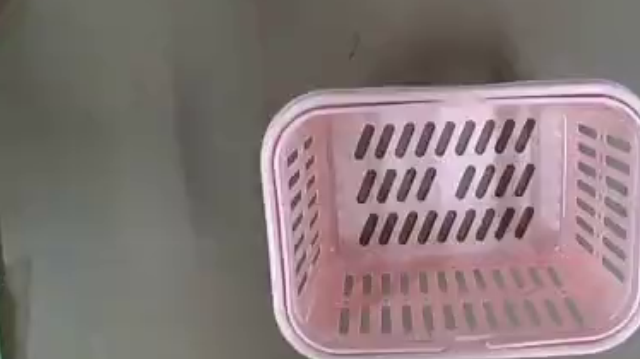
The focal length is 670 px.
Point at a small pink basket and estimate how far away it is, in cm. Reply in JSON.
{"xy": [456, 223], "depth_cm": 62.1}
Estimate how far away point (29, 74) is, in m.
0.581
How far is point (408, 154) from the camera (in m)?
0.605
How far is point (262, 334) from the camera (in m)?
0.643
